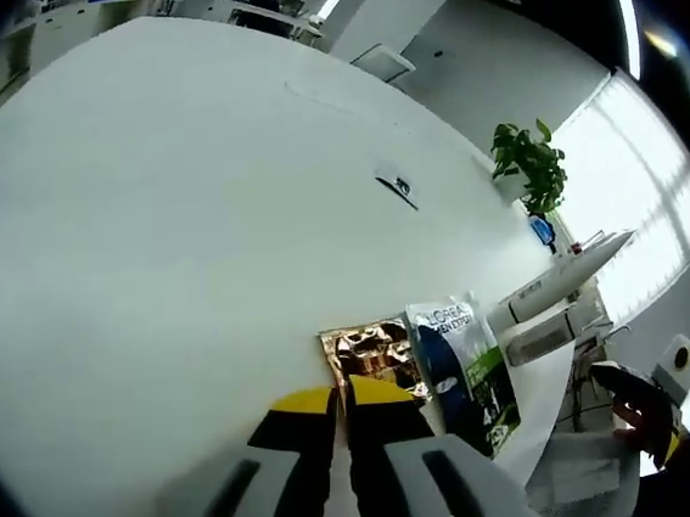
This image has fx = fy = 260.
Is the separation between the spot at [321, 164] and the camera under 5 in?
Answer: no
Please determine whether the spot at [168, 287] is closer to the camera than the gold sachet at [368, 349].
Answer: yes
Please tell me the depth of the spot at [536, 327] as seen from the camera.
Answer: approx. 21.6 cm
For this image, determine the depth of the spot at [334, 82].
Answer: approx. 46.8 cm
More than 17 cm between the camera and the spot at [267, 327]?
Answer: no
